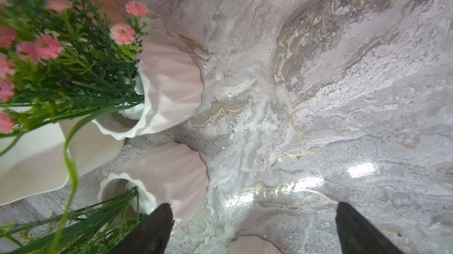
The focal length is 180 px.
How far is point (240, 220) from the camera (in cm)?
24.0
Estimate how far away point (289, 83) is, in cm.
19.1
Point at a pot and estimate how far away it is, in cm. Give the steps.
Pixel: (168, 69)
Opposite edges: (130, 137), (185, 53)
Apparent size = √((185 − 130)² + (137 − 53)²) = 100 px
Physical size ≈ 9.9 cm
Depth = focal length × physical size / apparent size = 180 × 9.9 / 100 = 17.8 cm
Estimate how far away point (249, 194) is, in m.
0.229
